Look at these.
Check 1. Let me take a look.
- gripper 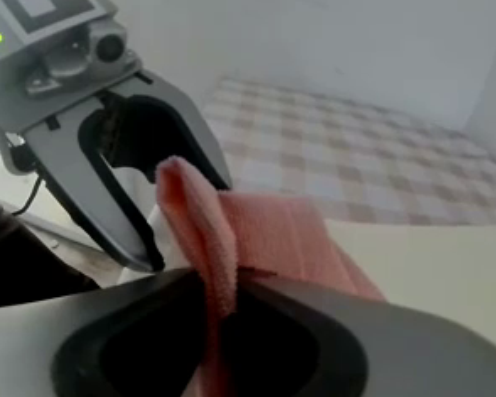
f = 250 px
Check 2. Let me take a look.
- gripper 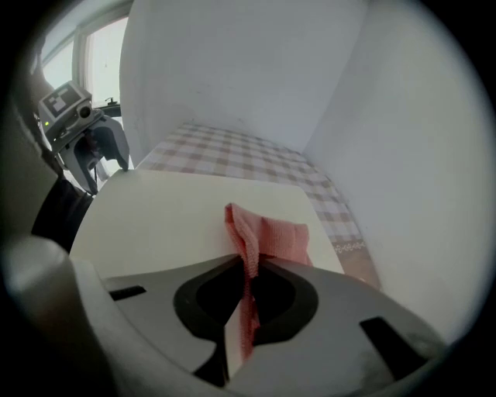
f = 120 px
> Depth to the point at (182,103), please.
43.5 cm
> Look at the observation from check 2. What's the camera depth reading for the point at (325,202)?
33.0 cm
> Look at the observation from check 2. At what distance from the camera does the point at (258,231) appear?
11.3 cm
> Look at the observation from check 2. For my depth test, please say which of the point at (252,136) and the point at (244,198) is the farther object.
The point at (252,136)
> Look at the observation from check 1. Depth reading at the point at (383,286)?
14.5 cm
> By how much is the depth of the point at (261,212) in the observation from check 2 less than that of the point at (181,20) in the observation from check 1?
34.3 cm
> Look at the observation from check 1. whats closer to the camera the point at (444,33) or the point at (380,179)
The point at (380,179)
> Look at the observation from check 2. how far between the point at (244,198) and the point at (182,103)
61.8 cm
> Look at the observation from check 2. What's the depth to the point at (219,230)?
12.6 cm
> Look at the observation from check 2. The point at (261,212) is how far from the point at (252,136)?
51.8 cm
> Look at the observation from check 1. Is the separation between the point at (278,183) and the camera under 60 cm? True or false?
True
